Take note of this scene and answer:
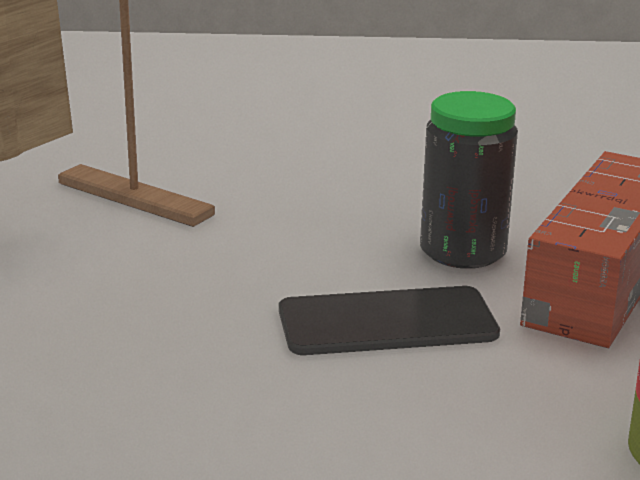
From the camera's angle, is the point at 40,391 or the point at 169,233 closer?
the point at 40,391

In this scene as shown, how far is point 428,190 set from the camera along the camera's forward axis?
100.2 cm

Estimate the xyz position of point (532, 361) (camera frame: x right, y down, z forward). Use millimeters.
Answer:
(151, 86, 889)

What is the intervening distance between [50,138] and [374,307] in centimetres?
29.3

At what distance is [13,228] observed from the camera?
107.1 centimetres

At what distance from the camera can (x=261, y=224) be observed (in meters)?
1.085

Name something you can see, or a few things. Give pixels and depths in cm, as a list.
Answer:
- phone (386,320): 92.2 cm
- box (587,256): 88.4 cm

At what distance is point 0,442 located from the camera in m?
0.792

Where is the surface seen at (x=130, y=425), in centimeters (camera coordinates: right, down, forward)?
(-12.3, 12.0, 81.1)

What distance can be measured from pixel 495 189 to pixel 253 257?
205mm

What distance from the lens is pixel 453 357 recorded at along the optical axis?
2.927 feet

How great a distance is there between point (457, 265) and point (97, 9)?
358.4 centimetres

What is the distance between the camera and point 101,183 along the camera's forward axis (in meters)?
1.130

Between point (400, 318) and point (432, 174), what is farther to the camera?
point (432, 174)

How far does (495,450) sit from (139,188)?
46.4cm

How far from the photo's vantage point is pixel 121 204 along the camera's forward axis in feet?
3.669

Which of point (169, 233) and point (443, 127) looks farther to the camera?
point (169, 233)

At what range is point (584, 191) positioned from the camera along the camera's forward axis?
0.976 metres
